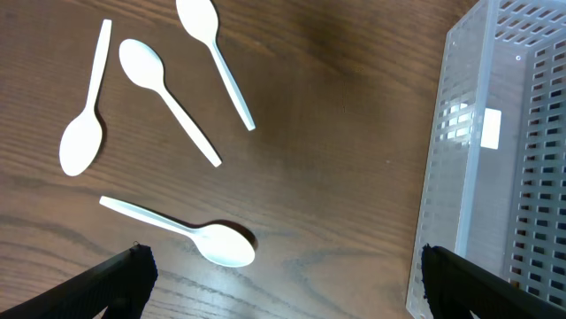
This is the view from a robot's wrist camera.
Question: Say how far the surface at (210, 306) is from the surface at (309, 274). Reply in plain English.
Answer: Measured point to point, the surface at (210, 306) and the surface at (309, 274) are 0.106 m apart.

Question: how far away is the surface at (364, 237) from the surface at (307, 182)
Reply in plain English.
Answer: The actual distance between the surface at (307, 182) and the surface at (364, 237) is close to 0.086 m.

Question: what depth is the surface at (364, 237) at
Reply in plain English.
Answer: The z-distance from the camera to the surface at (364, 237) is 0.306 m.

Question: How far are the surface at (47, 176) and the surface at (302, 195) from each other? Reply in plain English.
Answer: The estimated distance from the surface at (302, 195) to the surface at (47, 176) is 0.259 m.

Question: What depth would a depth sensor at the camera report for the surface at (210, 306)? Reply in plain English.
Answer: The surface at (210, 306) sits 0.290 m from the camera.

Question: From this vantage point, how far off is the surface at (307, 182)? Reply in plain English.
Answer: The estimated depth of the surface at (307, 182) from the camera is 0.306 m.

